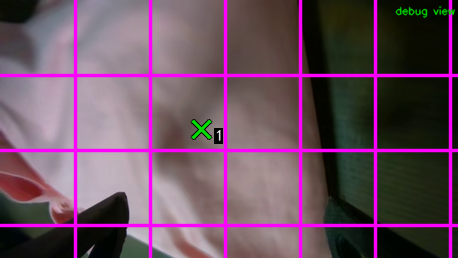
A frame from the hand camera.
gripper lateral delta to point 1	Left: 0.6 in.
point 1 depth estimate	5.1 in.
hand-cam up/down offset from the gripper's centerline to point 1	Up: 0.6 in.
